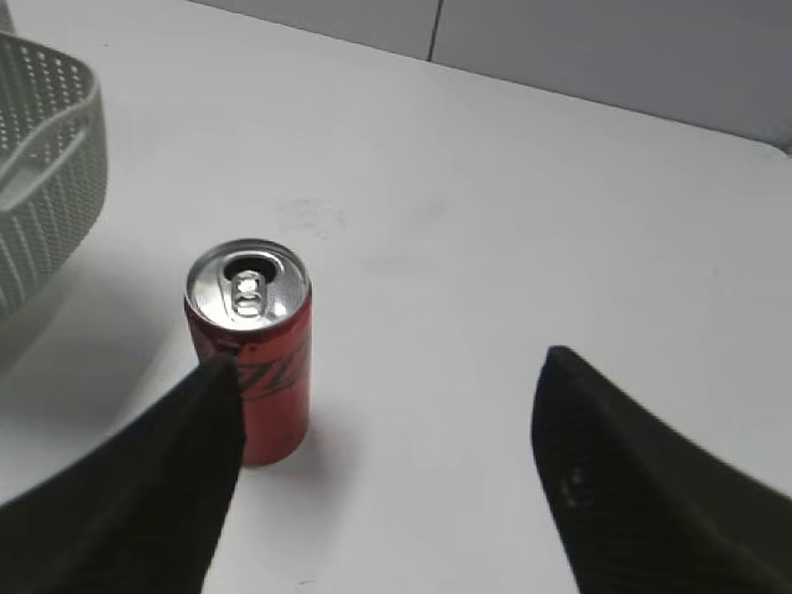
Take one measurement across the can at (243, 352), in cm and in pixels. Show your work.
Real span ~ 5.1 cm
Endpoints: (197, 352), (309, 352)
Span in the image = 309 - 197 = 112 px
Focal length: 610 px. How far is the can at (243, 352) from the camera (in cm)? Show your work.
Distance = focal length * real span / span in the image = 610 * 5.1 / 112 = 27.8 cm
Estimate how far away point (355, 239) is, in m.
0.470
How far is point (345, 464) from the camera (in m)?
0.345
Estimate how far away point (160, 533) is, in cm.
7.9
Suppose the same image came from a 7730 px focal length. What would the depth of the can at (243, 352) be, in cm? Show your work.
Distance = focal length * real span / span in the image = 7730 * 5.1 / 112 = 352.0 cm
